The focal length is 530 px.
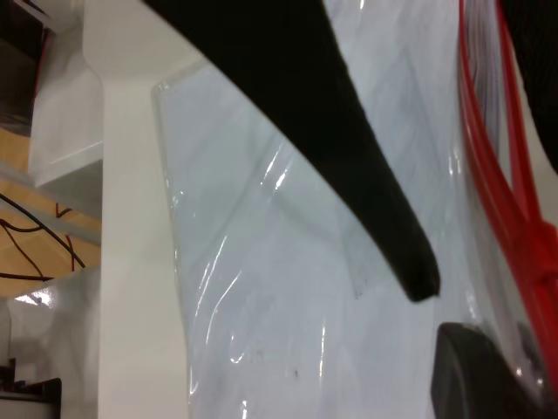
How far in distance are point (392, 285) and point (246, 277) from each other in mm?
83

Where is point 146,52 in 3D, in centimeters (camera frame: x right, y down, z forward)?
(-9.4, -11.8, 39.0)

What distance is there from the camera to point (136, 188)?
0.350 metres

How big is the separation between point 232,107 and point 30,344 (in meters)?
0.551

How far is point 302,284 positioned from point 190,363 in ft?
0.253

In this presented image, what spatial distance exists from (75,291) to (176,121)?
444 millimetres

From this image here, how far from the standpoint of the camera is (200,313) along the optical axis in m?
0.290

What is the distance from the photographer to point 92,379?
649 millimetres

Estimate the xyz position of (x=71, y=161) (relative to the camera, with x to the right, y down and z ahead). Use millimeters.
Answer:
(-344, -88, 905)

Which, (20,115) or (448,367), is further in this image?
(20,115)

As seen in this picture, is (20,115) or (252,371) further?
(20,115)

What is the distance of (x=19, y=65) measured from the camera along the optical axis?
1.012 m

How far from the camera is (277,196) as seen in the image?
28.8 centimetres

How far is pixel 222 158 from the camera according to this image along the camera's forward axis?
0.319 m

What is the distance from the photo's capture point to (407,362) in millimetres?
219

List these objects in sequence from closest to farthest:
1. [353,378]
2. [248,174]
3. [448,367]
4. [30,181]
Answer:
[448,367], [353,378], [248,174], [30,181]

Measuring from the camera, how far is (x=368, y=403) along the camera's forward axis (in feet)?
0.745

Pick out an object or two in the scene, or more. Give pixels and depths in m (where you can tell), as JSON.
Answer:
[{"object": "zipper", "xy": [493, 184]}, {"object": "bag", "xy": [261, 288], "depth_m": 0.274}]
